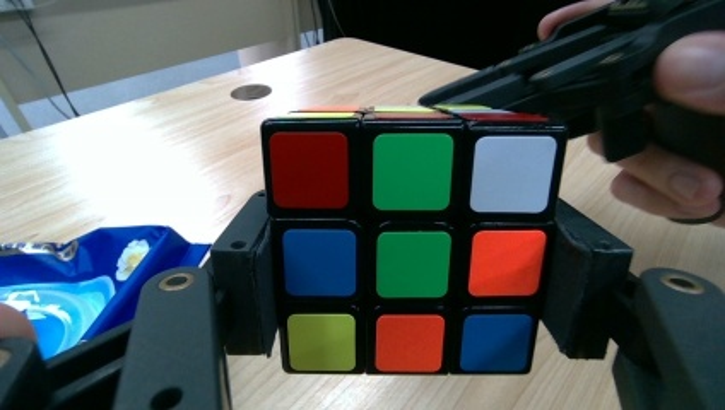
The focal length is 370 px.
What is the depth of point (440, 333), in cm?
8.2
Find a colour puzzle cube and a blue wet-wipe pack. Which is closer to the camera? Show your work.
Colour puzzle cube: at (411, 190), depth ≈ 7.4 cm
Blue wet-wipe pack: at (70, 282), depth ≈ 20.0 cm
Comparison: 7.4 < 20.0
Closer to the camera: colour puzzle cube
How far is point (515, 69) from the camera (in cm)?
17.8
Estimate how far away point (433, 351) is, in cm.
8.3
